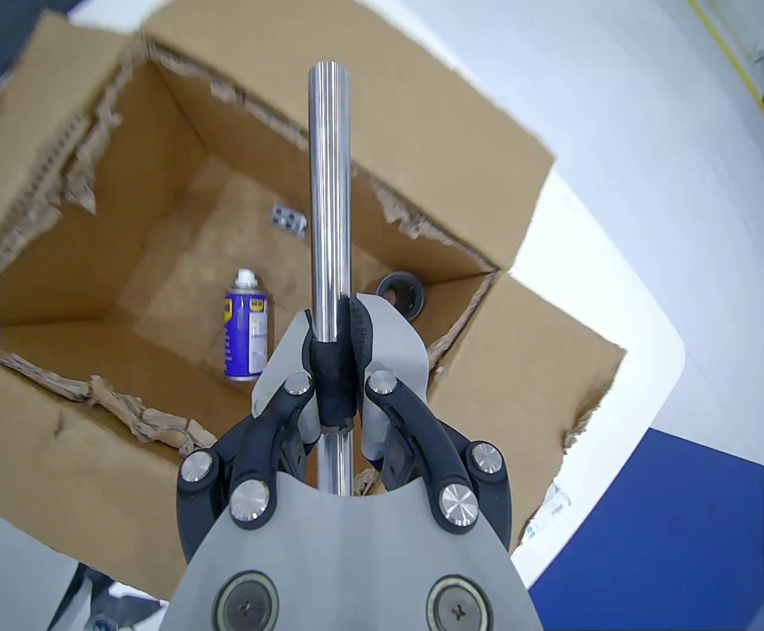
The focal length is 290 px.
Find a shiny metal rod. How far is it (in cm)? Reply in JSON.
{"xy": [328, 180], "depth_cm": 10.6}
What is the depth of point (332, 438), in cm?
11.3
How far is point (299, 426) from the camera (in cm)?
8.4
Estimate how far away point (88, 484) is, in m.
0.173
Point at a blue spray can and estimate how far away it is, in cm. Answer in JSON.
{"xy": [244, 334], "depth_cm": 29.8}
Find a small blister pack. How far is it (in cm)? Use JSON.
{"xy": [289, 220], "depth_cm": 32.9}
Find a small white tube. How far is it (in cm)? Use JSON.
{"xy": [549, 508], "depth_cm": 36.8}
